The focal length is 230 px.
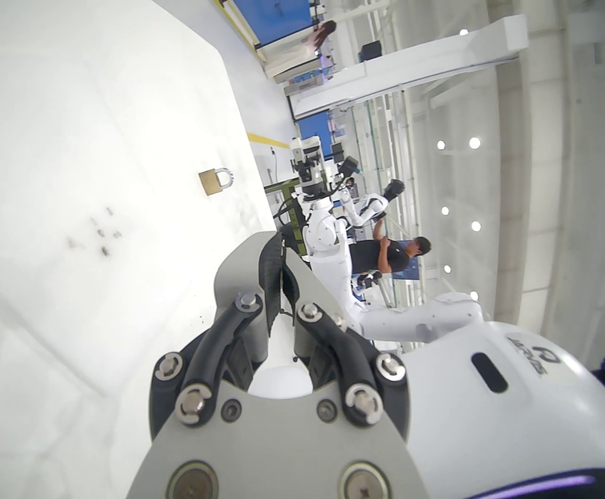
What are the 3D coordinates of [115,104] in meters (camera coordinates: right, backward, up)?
(-0.214, -0.267, 0.185)

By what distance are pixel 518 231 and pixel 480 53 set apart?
2.685 meters

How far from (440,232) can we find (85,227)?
6.173m

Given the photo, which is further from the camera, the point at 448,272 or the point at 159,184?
the point at 448,272

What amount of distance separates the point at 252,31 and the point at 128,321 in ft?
14.641

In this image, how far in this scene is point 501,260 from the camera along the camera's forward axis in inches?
149.73

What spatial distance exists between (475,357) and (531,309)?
5.117m

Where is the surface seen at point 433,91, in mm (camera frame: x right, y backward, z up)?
(2928, -4258, 3180)

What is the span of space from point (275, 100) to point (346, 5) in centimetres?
221.7

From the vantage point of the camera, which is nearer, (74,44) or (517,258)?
(74,44)

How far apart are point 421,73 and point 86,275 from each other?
16.029ft

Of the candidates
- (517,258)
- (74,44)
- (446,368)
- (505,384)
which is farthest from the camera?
(517,258)

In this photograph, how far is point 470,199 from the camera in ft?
13.488

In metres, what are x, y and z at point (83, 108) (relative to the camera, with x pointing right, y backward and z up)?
(-0.219, -0.226, 0.155)

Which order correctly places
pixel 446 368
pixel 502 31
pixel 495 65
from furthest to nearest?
pixel 495 65, pixel 502 31, pixel 446 368

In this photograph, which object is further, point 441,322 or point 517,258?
point 517,258

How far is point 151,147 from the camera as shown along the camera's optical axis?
320 millimetres

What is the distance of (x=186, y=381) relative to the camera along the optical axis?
0.209 feet

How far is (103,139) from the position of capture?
9.66 inches

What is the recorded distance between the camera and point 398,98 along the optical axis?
182.74 inches

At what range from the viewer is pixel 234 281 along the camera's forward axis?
101 millimetres

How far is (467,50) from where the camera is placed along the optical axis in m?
2.901

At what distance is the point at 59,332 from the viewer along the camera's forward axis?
17.5cm
